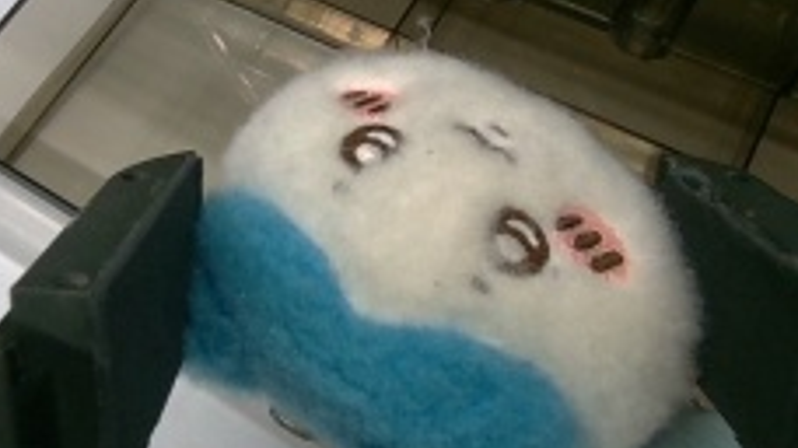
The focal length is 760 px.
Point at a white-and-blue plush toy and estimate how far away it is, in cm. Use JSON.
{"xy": [435, 299], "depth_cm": 7.1}
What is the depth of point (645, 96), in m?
0.165
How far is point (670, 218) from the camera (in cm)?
8.1
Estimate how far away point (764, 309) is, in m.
0.068
